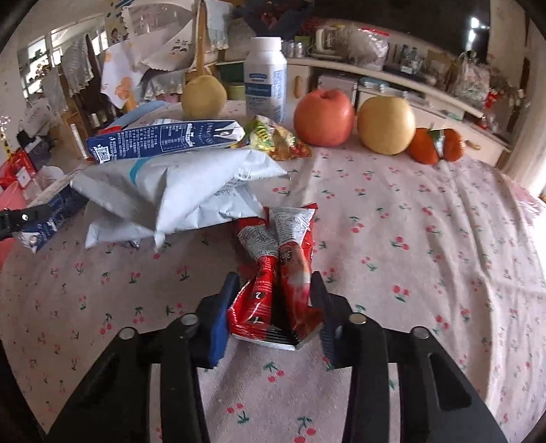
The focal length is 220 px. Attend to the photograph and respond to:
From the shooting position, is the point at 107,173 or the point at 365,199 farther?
the point at 365,199

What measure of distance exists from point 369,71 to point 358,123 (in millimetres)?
1045

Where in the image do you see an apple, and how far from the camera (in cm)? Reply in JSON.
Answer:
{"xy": [324, 117], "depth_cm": 21.8}

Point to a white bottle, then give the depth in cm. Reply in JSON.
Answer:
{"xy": [265, 78], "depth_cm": 23.6}

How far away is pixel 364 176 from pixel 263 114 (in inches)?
6.42

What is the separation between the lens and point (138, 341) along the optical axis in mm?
59

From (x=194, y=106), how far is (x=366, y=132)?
261mm

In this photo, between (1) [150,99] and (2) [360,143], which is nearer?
(2) [360,143]

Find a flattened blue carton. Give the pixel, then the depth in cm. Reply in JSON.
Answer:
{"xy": [163, 139], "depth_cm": 15.1}

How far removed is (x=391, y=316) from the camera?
119mm

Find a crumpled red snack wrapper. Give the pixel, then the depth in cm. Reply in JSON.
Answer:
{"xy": [278, 271], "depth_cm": 11.6}

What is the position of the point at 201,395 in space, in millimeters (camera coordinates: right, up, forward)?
(-42, -100, 90)

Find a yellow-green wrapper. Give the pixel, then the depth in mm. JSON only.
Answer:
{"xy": [275, 137], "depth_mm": 218}

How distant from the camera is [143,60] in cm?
80.4

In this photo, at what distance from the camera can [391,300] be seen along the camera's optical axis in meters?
0.127

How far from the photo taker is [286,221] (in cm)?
13.6

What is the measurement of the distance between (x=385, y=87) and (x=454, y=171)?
107.6 cm

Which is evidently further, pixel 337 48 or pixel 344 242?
pixel 337 48

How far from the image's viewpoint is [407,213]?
0.179 m

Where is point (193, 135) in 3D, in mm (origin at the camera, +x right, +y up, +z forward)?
(-67, 72, 165)

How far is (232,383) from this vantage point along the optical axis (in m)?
0.097

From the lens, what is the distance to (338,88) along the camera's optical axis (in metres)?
1.006
